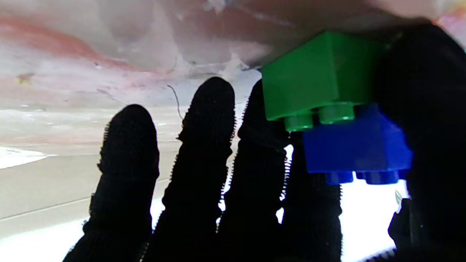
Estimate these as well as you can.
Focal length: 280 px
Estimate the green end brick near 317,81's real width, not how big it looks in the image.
around 3.4 centimetres

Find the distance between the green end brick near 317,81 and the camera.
around 8.0 centimetres

